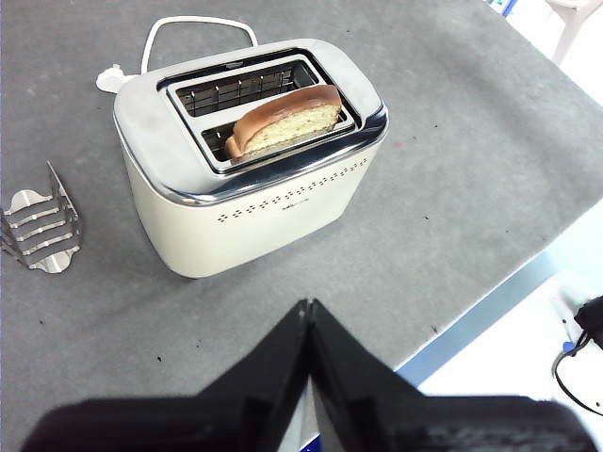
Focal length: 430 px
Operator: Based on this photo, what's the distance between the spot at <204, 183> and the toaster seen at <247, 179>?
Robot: roughly 34 mm
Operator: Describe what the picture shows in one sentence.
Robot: A cream and silver two-slot toaster with a slice of bread in one slot sits on a dark gray surface beside a slotted metal rack, with dark gripper fingers at the bottom edge.
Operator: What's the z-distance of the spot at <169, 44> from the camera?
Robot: roughly 664 mm
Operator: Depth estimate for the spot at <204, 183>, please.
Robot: roughly 343 mm
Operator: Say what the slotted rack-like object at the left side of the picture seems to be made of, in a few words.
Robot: Silvery metal
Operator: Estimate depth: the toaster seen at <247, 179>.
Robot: roughly 352 mm
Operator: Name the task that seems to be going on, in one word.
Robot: Toasting
